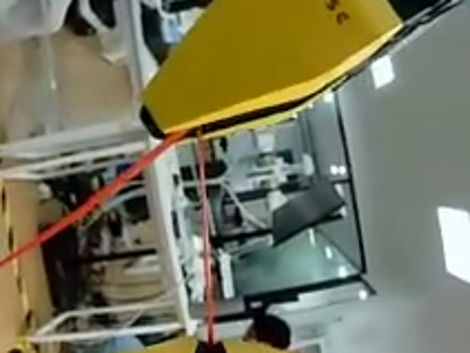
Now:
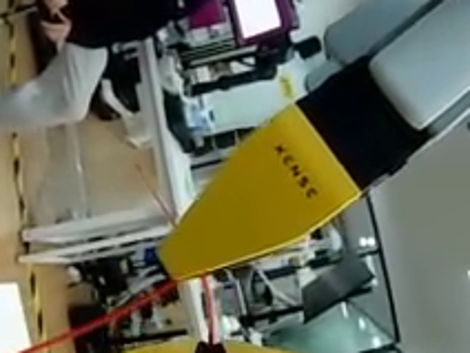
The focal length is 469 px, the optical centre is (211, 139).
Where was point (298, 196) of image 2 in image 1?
[326, 21]
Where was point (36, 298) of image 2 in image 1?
[7, 214]
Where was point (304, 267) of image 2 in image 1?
[275, 190]
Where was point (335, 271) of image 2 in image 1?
[306, 197]
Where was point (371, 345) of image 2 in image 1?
[337, 274]
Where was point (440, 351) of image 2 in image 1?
[405, 286]
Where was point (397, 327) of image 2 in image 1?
[364, 258]
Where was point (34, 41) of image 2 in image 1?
out of view
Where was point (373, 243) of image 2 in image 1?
[344, 171]
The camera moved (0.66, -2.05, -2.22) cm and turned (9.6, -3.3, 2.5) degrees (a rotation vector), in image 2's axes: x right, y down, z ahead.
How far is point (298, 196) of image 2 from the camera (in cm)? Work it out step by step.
Match in image 1: (326, 21)
Lens distortion: too large to triangulate
Depth: about 10.2 cm
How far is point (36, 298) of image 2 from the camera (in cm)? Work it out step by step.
Match in image 1: (7, 214)
Lens distortion: too large to triangulate
Depth: about 188.9 cm
